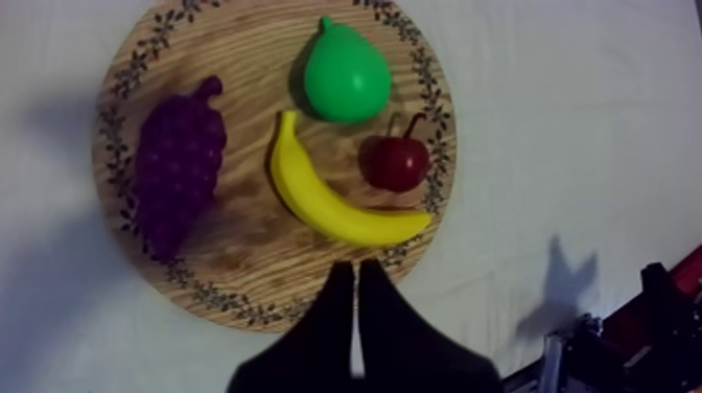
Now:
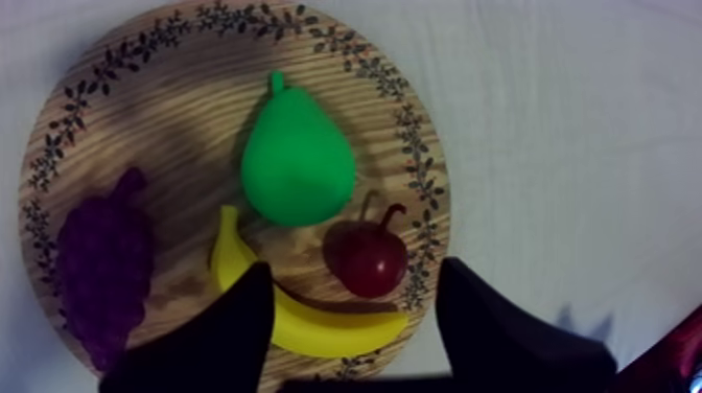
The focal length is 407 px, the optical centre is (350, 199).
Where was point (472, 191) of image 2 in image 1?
[472, 122]
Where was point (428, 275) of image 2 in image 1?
[442, 185]
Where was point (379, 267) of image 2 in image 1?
[408, 162]
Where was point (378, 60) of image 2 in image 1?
[399, 13]
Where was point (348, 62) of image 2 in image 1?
[377, 13]
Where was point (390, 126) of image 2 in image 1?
[408, 63]
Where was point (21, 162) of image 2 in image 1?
[105, 73]
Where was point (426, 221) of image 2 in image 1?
[438, 139]
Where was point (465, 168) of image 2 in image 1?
[465, 103]
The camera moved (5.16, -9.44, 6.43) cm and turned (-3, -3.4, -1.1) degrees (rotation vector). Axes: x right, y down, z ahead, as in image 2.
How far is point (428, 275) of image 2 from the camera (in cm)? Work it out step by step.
Same point in image 1: (442, 185)
Lens distortion: small
With the camera's turn undone = (442, 185) rotated by (3, 3.4, 1.1) degrees = (469, 165)
Parallax in y = 165 - 275 = -110 px
Pixels from centre = 165 - 199 = -34 px
Depth = (focal length × move down - pixels from centre × move ahead) / parallax = (407 × (-9.44) - (-34) × 6.43) / (-110) = (-3842.08 - (-218.62)) / (-110) = -3623.46 / (-110) = 32.9 cm
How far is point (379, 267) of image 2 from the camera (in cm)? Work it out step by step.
Same point in image 1: (408, 162)
Lens distortion: small
With the camera's turn undone = (408, 162) rotated by (3, 3.4, 1.1) degrees = (434, 141)
Parallax in y = 141 - 267 = -126 px
Pixels from centre = 141 - 199 = -58 px
Depth = (focal length × move down - pixels from centre × move ahead) / parallax = (407 × (-9.44) - (-58) × 6.43) / (-126) = (-3842.08 - (-372.94)) / (-126) = -3469.14 / (-126) = 27.5 cm
